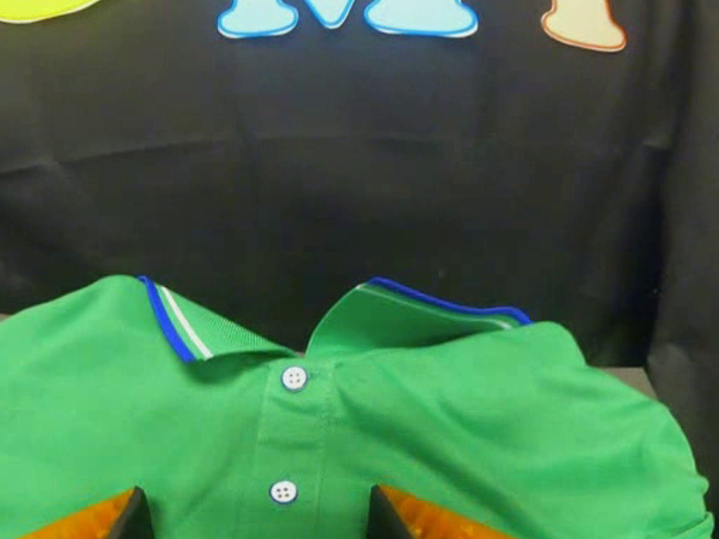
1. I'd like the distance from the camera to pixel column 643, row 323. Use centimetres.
74.9 cm
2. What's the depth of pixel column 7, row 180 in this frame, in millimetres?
584 mm
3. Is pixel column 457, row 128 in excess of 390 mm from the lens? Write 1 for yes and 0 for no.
1
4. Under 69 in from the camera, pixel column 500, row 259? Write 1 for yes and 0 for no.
1
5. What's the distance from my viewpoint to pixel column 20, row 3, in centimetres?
44.3 cm
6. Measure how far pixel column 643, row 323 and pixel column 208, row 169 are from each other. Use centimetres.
81.8 cm
